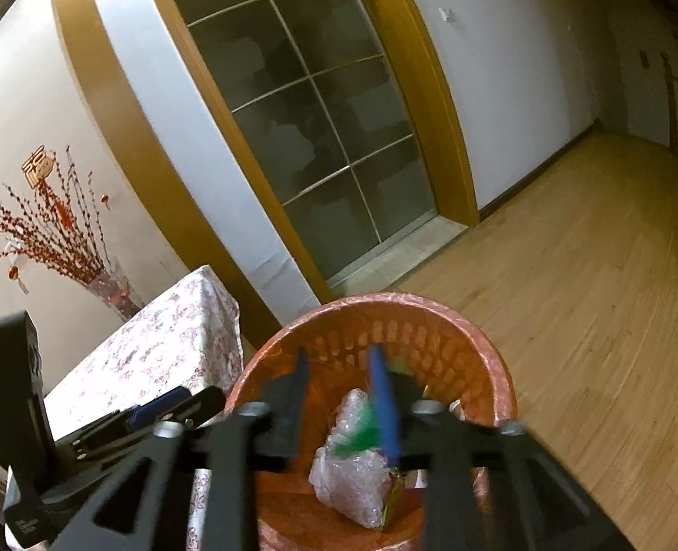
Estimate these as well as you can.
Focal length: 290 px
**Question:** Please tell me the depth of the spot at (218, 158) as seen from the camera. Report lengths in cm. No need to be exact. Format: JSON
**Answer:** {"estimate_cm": 88}

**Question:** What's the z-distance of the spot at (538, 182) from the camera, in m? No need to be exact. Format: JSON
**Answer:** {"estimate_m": 1.65}

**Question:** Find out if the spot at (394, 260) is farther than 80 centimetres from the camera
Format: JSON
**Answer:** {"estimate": true}

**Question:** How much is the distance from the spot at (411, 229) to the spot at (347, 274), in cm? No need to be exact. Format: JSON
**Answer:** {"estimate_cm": 50}

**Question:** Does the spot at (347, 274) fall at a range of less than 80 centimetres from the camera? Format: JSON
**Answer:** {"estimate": false}

